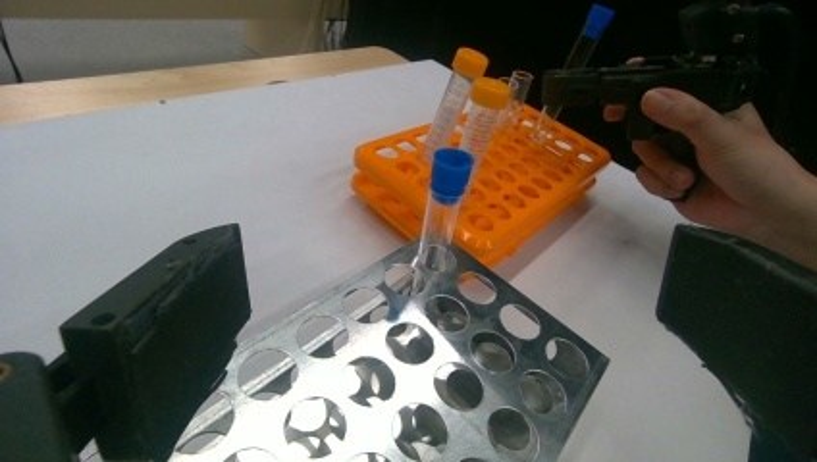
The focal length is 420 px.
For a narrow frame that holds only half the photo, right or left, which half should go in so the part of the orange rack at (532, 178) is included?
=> right
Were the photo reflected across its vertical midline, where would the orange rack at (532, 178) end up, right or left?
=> left
